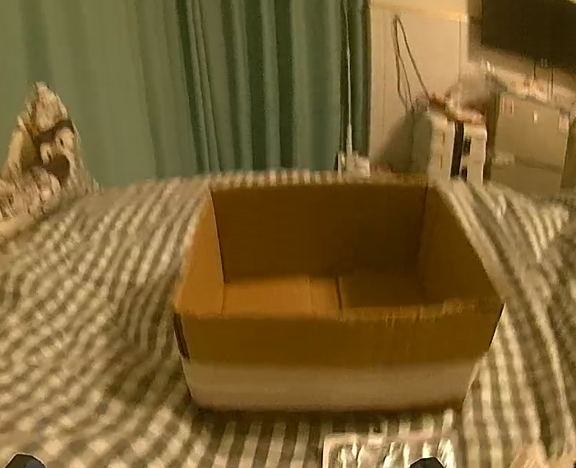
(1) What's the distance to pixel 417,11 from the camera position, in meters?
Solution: approximately 2.01 meters
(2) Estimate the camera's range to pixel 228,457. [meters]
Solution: approximately 0.29 meters
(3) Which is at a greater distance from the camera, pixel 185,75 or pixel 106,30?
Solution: pixel 185,75
